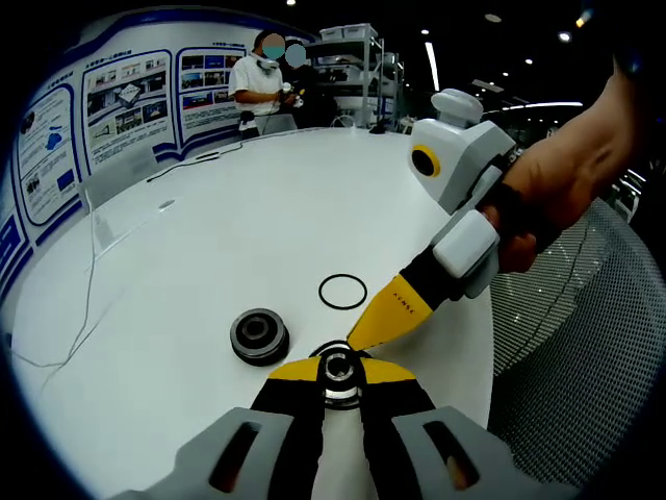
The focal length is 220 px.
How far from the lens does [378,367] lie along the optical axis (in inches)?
3.53

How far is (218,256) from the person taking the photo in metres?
0.24

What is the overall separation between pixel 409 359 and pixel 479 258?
3.75 inches

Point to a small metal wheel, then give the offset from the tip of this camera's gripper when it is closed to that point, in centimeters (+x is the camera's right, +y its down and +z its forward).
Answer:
(338, 369), offset (-0.3, 1.2, 0.9)

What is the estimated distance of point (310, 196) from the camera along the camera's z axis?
37.2 cm

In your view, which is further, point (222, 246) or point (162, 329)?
point (222, 246)

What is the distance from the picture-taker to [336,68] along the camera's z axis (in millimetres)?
1800

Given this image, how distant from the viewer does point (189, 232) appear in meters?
0.28

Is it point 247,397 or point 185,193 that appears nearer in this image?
point 247,397

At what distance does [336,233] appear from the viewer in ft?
0.92

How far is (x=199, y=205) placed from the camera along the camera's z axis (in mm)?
358

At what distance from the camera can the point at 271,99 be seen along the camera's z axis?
1210 mm

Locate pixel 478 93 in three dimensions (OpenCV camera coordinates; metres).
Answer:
(3.636, -4.203, 3.664)

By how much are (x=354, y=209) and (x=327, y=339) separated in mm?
220

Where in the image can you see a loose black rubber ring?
[342,291]

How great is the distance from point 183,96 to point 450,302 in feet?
8.39

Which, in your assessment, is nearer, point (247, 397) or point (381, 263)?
point (247, 397)

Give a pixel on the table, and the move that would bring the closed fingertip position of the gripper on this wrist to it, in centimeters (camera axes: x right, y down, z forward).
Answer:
[265, 198], offset (-13.2, -16.0, 25.4)

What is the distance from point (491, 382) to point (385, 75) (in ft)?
12.40

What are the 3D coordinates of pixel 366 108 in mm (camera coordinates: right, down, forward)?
(306, -1550, 1951)
